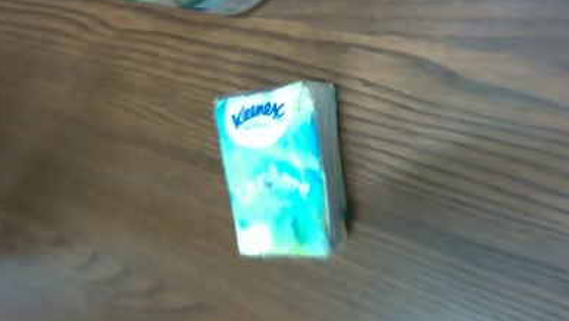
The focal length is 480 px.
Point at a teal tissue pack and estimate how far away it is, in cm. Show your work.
Pixel: (278, 125)
Endpoints: (274, 88), (290, 255)
Span in the image = √((290 − 274)² + (255 − 88)²) = 168 px
Physical span ≈ 7.3 cm
Distance from the camera = focal length × physical span ÷ span in the image = 480 × 7.3 ÷ 168 = 20.9 cm
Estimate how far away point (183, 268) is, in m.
0.290
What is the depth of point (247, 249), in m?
0.226
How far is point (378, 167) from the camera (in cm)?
21.2
